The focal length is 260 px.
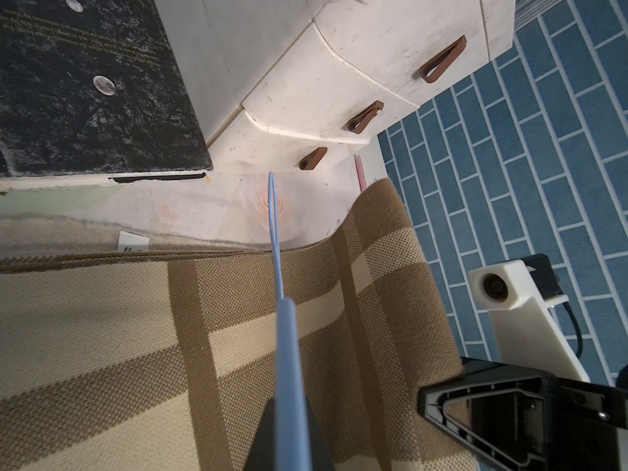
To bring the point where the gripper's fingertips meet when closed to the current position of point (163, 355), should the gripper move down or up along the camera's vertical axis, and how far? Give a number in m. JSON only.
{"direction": "down", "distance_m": 0.021}

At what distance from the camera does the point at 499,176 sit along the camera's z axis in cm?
61.0

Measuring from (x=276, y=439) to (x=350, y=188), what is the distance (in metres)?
0.461

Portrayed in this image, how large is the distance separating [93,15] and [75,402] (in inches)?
10.15

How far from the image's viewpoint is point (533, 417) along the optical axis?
15.6 cm

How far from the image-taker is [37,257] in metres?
0.139

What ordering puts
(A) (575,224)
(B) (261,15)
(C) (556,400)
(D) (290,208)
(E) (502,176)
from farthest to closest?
(E) (502,176) → (A) (575,224) → (D) (290,208) → (B) (261,15) → (C) (556,400)

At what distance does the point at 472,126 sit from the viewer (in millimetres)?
637

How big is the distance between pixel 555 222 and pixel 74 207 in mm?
736

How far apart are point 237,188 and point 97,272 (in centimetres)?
15.6

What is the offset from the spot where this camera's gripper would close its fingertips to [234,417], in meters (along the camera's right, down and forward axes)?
(-0.052, 0.075, 0.100)

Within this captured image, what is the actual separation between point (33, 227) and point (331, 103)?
0.235 metres

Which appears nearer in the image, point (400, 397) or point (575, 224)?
point (400, 397)

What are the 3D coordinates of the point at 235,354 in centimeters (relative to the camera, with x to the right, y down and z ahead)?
(-6.6, 9.3, 20.8)

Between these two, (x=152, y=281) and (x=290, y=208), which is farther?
(x=290, y=208)

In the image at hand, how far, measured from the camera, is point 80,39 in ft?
0.607

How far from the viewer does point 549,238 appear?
1.848ft

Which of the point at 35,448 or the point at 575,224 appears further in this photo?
the point at 575,224

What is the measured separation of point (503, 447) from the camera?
0.164 meters

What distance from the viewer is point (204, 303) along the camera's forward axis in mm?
202

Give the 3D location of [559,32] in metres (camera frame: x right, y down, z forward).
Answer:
(0.453, -0.353, 0.570)

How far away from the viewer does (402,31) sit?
196 millimetres

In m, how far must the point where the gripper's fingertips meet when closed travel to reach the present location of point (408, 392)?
0.116

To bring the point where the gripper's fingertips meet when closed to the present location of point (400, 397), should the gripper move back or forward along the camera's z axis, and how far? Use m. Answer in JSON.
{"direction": "forward", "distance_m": 0.085}

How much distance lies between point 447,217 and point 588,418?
0.552 metres

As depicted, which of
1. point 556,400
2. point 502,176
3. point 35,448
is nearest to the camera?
point 35,448

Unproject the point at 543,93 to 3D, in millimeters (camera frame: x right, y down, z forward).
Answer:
(438, -254, 576)
